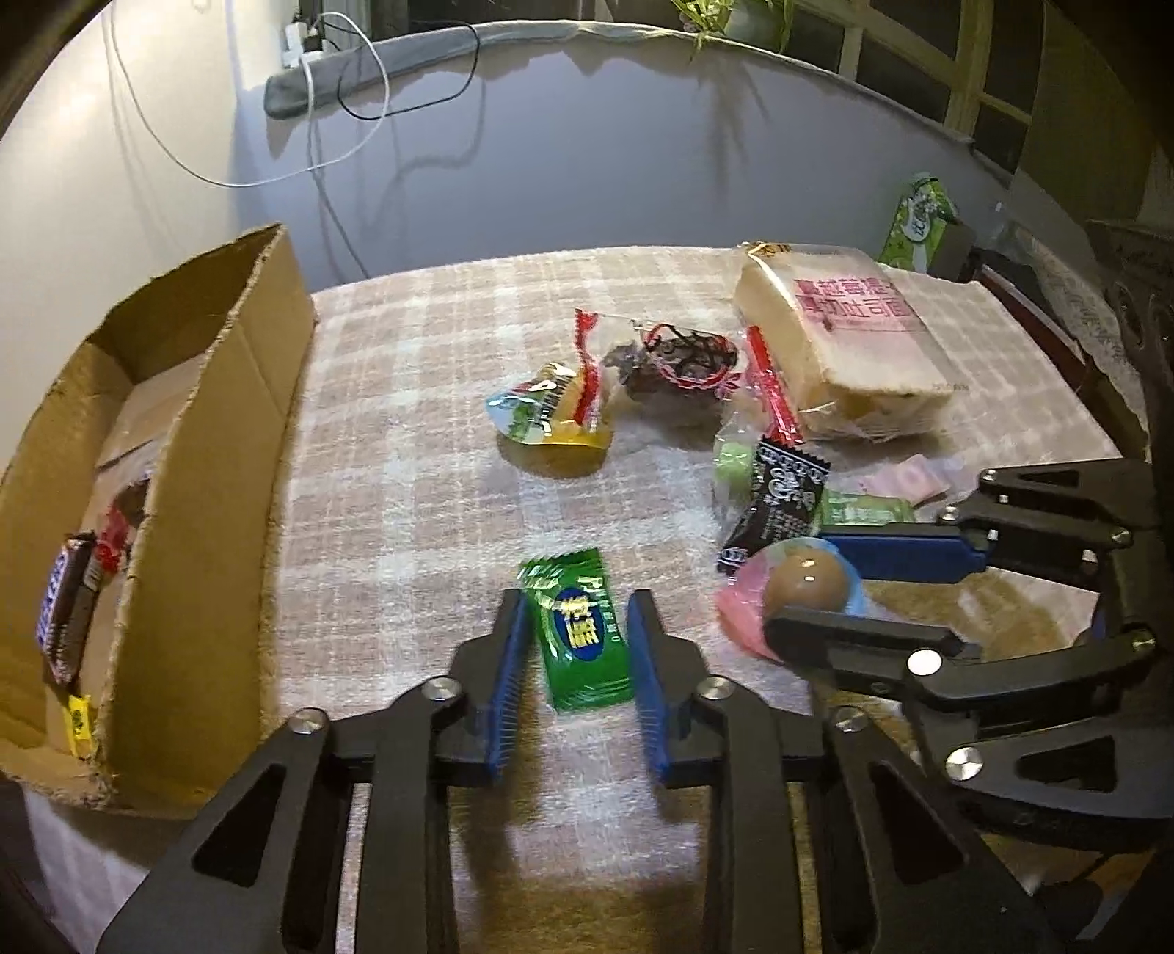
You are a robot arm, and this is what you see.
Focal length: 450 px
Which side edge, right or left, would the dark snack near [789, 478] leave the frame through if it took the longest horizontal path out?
left
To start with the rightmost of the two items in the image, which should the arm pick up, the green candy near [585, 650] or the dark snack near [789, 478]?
the dark snack
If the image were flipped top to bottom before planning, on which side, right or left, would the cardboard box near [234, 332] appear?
left
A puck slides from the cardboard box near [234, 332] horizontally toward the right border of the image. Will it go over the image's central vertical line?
yes
